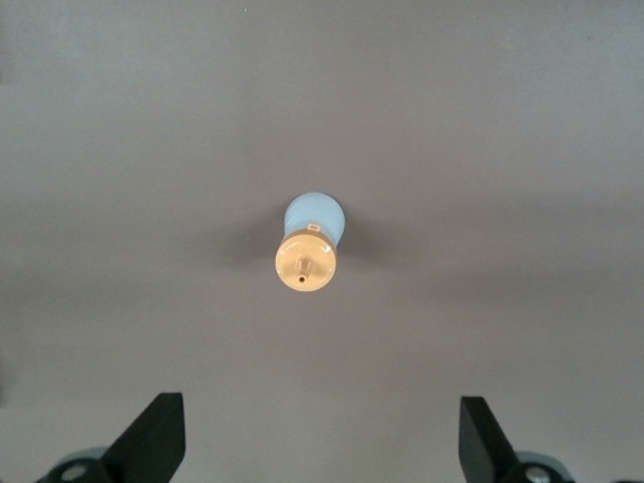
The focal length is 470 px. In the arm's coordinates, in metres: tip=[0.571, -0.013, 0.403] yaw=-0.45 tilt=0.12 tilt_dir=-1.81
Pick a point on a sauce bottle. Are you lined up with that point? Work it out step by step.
Sauce bottle: pixel (308, 249)
Spot straight below the gripper: (334, 212)
Error right in the image ~ -0.022 m
Error up in the image ~ -0.010 m
Image right, in the arm's axes = (cos(yaw), sin(yaw)) = (cos(-0.45), sin(-0.45)) = (0.900, -0.435)
Image up, in the arm's axes = (-sin(yaw), cos(yaw)) = (0.435, 0.900)
Move = error right * image right + error up * image up = -0.022 * (0.900, -0.435) + (-0.010) * (0.435, 0.900) = (-0.024, 0.001) m
New position = tip + move = (0.571, -0.013) + (-0.024, 0.001) = (0.547, -0.012) m
Length of the move = sqrt((-0.024)**2 + 0.001**2) = 0.024 m
Lined up (within 0.02 m)? 0.024 >= 0.02, so no
